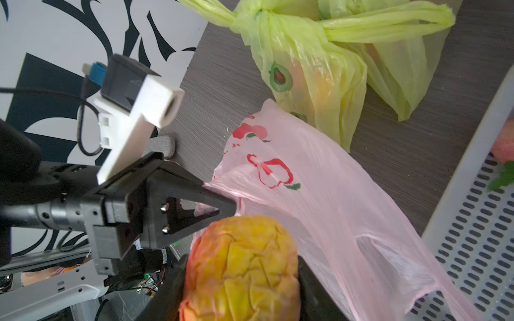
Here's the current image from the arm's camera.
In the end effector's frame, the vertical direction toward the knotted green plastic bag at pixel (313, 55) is up.
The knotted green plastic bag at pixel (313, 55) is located 21.4 cm from the end effector's fingertips.
